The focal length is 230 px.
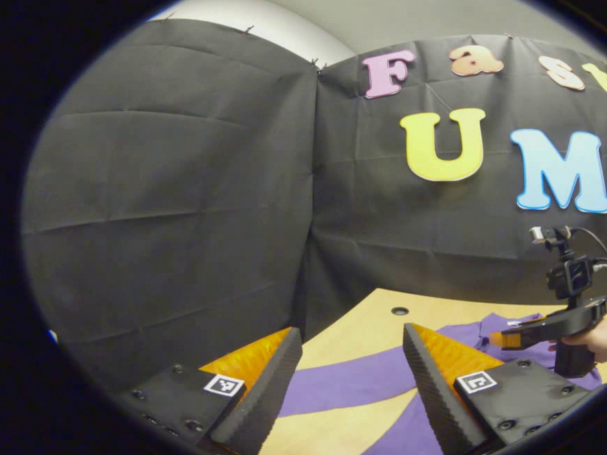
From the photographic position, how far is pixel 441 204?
0.664 m

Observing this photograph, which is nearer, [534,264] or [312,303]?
[534,264]

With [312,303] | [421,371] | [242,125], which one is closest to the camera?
[421,371]

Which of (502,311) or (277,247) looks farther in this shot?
(277,247)

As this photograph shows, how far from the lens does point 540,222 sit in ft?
1.297

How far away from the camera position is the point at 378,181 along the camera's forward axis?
0.840 m

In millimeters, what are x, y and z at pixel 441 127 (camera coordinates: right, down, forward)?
(500, -445, 647)

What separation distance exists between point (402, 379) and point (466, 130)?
0.890m

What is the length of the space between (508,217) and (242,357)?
808 millimetres

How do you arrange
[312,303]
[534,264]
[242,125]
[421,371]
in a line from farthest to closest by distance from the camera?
[312,303] > [242,125] > [534,264] > [421,371]

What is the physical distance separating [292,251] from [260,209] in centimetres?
28.8

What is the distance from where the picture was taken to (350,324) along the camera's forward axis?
58.7 cm

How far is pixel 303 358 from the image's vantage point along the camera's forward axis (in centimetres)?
44.5

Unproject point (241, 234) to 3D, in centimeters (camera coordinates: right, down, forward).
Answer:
(-24.6, 3.0, 85.4)

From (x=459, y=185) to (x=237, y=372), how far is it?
807 millimetres

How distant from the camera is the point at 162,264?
0.611m

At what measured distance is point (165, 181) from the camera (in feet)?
2.032

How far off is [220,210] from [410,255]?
0.740 m

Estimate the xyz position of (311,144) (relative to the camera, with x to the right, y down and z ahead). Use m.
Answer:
(0.028, -0.501, 1.118)

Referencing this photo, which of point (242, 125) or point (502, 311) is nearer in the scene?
point (502, 311)

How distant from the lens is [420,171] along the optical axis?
721 mm

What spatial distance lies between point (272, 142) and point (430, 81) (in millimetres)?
769

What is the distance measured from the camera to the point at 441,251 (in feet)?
2.218
